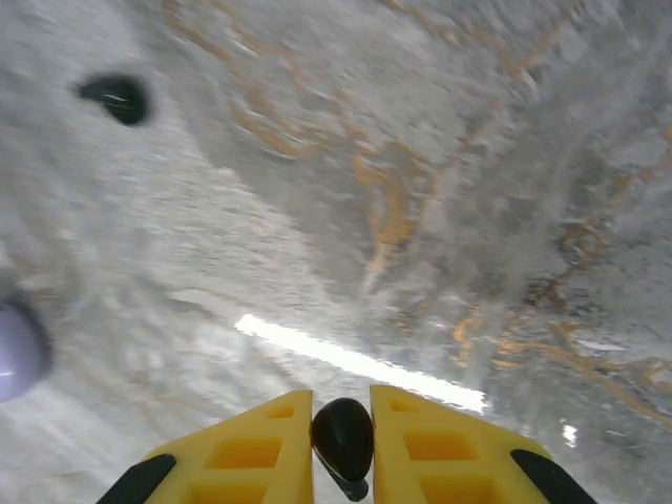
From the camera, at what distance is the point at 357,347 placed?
13.5 centimetres

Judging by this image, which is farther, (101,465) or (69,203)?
(101,465)

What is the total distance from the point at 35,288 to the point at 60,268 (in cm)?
2.4

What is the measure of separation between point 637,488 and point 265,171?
0.142 m

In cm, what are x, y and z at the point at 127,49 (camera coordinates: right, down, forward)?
(-7.3, -7.0, 14.0)

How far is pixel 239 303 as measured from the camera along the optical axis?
149mm

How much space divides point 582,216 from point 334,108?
73 mm

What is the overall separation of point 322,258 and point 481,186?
0.053 meters

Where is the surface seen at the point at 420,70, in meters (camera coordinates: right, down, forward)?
(0.022, -0.048, 0.108)

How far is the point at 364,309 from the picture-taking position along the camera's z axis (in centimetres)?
13.1

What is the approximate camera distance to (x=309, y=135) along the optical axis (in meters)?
0.124

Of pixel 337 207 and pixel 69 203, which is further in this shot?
pixel 69 203

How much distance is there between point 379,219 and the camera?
122 millimetres

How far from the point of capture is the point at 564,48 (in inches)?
3.77

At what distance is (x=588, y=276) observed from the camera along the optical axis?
4.15 inches

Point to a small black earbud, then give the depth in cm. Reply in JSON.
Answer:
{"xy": [342, 436], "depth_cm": 8.1}

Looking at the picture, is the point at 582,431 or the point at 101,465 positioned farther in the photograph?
the point at 101,465

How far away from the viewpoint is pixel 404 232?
12.0 centimetres
